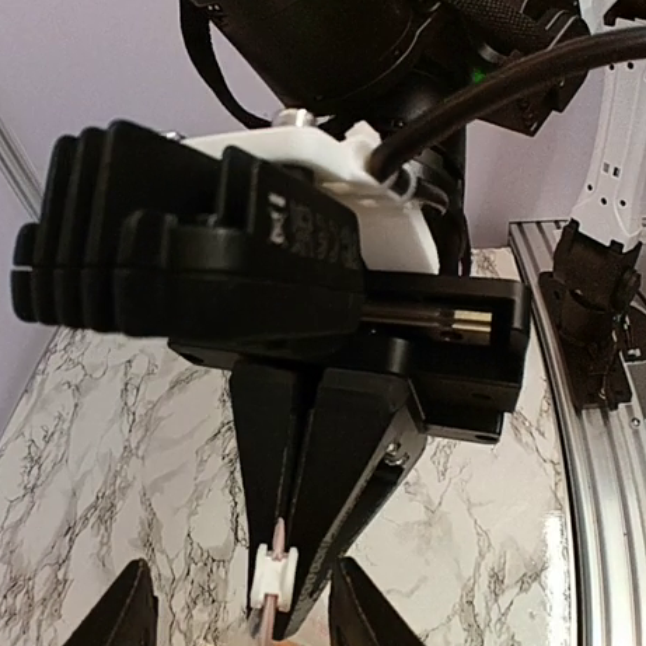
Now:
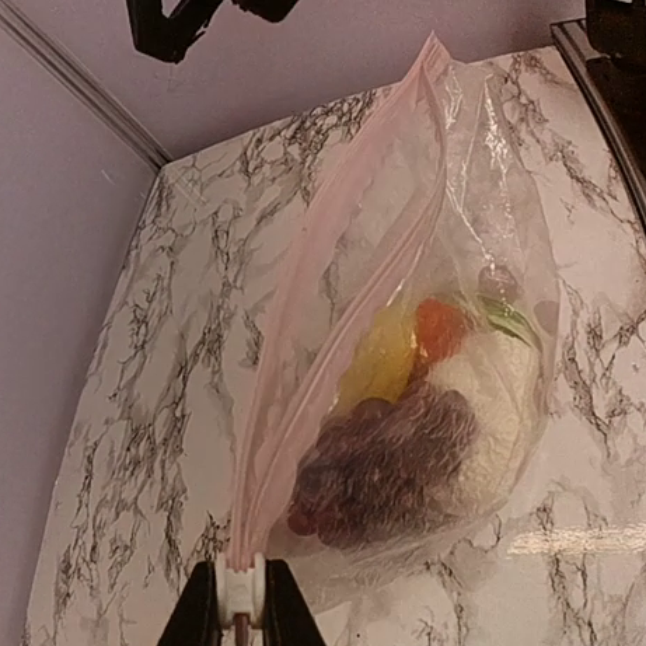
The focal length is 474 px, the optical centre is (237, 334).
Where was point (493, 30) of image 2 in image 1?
hidden
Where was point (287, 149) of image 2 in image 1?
hidden
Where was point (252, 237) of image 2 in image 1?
[163, 403]
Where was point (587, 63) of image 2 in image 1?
[541, 276]
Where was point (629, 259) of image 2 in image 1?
[545, 503]
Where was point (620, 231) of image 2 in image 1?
[541, 472]
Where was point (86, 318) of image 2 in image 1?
out of view
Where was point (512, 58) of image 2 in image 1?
hidden
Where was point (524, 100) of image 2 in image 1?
hidden
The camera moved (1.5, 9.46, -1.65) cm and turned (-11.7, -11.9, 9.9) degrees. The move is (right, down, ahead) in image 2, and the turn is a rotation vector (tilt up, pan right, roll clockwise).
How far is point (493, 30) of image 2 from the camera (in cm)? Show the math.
In image 1: hidden, so can't triangulate
Depth ~ 49.9 cm
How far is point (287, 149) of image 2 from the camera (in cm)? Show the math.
In image 1: hidden, so can't triangulate
Depth ~ 65.4 cm
